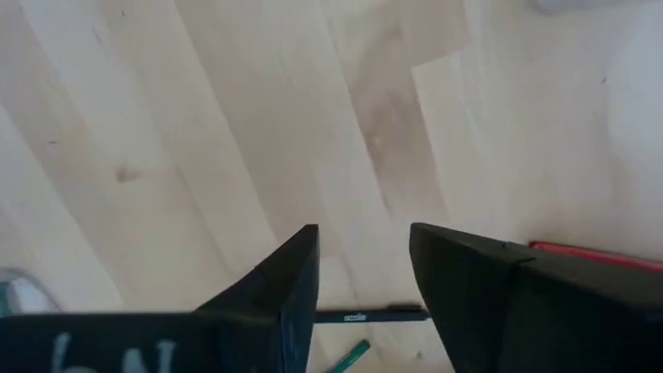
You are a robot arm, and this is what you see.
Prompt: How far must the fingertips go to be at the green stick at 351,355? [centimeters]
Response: Looks like 25.1 centimeters.

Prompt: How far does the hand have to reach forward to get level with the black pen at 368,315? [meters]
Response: Something like 0.146 meters.

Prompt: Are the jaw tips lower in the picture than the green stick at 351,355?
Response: No.

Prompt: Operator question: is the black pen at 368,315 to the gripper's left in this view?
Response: no

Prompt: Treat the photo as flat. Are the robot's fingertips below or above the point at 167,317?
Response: The robot's fingertips appear above the point at 167,317 in the photo.

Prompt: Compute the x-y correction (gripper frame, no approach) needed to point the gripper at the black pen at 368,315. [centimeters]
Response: Shift 2.1 centimeters right and 16.1 centimeters down.

